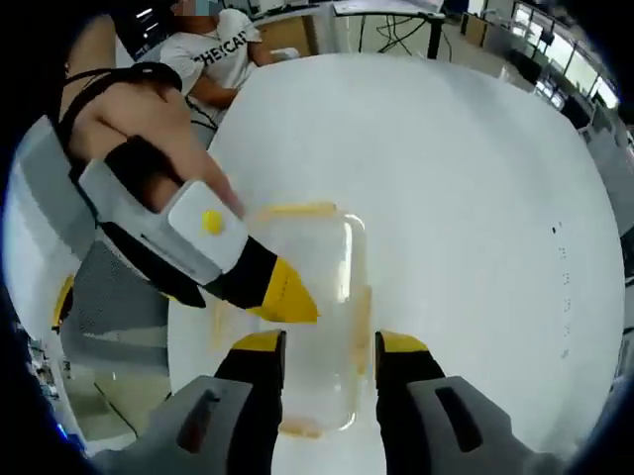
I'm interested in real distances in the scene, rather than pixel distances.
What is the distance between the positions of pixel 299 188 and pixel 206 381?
22.8 centimetres

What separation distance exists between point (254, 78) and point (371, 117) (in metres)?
0.341

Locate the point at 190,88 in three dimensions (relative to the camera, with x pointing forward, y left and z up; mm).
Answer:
(444, 440, 503)

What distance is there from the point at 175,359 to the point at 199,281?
24.8 cm

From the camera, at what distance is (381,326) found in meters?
0.190

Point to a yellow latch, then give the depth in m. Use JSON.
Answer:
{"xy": [292, 209], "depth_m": 0.242}

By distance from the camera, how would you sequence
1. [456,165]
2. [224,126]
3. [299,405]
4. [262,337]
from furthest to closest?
[224,126]
[456,165]
[299,405]
[262,337]

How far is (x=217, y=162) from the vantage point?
291 mm

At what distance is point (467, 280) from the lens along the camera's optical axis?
0.623 ft

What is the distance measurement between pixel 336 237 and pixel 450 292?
0.452 feet

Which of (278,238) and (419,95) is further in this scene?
(419,95)

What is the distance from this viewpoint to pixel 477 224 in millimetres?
207

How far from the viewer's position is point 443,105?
0.277 m

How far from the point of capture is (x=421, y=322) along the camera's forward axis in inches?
7.28

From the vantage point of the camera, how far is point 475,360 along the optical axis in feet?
0.522

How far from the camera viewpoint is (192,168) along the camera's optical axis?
6.5cm

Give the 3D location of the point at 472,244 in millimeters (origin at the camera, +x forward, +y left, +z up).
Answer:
(201, -171, -4)

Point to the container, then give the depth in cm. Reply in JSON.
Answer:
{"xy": [322, 361], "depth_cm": 18.5}

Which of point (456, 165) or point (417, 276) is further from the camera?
point (456, 165)

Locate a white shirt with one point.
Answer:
[220,51]
